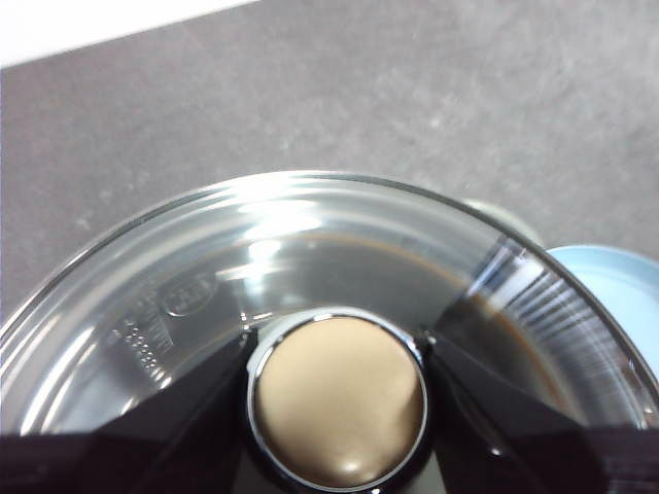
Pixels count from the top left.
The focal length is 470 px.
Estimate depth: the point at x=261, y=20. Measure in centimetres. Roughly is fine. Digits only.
55
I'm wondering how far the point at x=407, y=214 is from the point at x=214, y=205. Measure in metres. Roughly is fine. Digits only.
0.07
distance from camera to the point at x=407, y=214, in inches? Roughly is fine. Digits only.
7
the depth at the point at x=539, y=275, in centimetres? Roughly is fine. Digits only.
17
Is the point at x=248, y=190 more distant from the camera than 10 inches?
nope
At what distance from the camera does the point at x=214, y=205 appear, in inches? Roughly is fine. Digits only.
7
